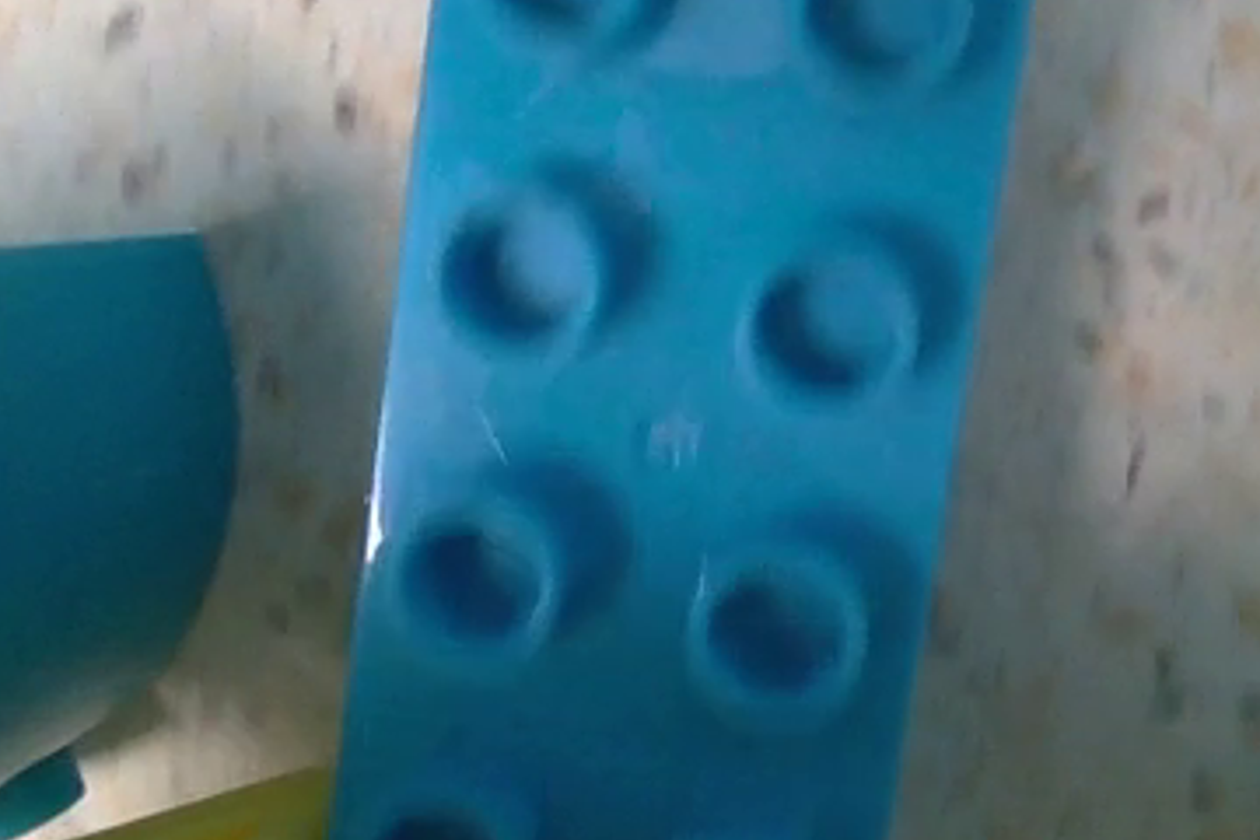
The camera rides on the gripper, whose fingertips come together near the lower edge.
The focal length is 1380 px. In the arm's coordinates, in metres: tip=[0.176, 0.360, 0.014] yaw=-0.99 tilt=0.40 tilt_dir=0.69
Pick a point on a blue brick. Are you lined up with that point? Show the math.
Blue brick: pixel (687, 593)
Spot straight below the gripper: (844, 834)
Gap right in the picture ≈ -0.008 m
Gap up in the picture ≈ 0.021 m
Picture right, in the arm's axes = (cos(yaw), sin(yaw)) = (cos(-0.99), sin(-0.99)) = (0.549, -0.836)
Picture up, in the arm's axes = (-sin(yaw), cos(yaw)) = (0.836, 0.549)
Move = gap right × picture right + gap up × picture up = -0.008 × (0.549, -0.836) + 0.021 × (0.836, 0.549) = (0.013, 0.018) m
Goal = tip + move = (0.176, 0.360) + (0.013, 0.018) = (0.189, 0.378) m
Distance to move = √(0.013² + 0.018²) = 0.022 m
Lined up (within 0.02 m)? 0.022 ≥ 0.02, so no
